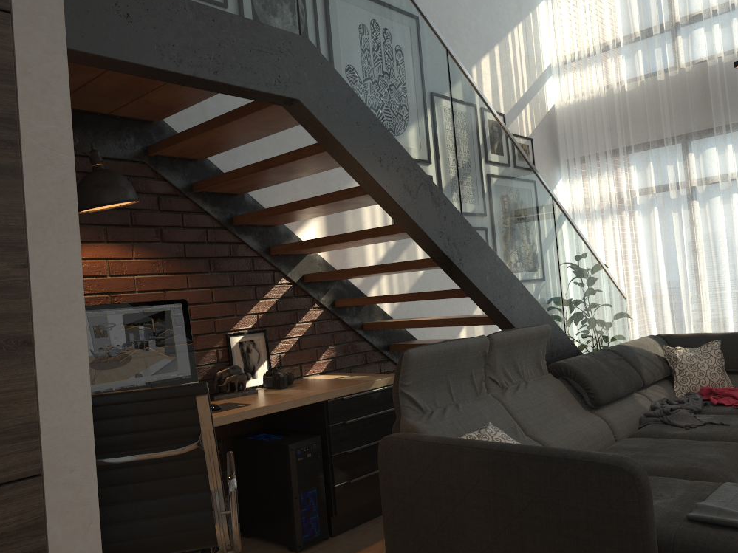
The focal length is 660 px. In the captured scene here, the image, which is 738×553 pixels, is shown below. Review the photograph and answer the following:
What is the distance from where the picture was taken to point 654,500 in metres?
2.31

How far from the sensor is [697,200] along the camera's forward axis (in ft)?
19.8

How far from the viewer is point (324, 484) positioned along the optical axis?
339cm

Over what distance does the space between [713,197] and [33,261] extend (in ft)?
19.3

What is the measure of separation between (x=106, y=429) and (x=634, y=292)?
215 inches

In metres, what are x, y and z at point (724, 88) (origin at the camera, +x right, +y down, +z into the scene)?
(3.19, -1.69, 5.87)

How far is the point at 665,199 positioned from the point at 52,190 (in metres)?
5.81

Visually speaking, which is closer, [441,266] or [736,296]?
[441,266]

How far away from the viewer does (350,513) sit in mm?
3468

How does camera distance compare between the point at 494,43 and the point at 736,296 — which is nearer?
the point at 736,296

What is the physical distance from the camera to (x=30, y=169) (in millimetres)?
1641

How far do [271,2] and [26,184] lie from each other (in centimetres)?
134

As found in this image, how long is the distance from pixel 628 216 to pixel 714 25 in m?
1.84

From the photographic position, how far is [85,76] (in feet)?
8.79

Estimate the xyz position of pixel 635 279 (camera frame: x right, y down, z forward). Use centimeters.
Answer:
(256, 3, 629)

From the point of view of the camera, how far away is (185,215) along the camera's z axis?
139 inches

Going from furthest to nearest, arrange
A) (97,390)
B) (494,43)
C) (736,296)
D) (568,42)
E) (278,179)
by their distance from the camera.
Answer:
(568,42)
(494,43)
(736,296)
(278,179)
(97,390)

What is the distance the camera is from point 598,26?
6.44 meters

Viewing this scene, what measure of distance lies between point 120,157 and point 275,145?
40.8 inches

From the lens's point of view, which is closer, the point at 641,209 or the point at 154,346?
the point at 154,346

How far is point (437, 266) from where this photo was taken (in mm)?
3407

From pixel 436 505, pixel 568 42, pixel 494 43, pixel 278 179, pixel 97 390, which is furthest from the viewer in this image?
pixel 568 42

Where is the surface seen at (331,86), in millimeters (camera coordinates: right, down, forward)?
(-156, -787, 2702)
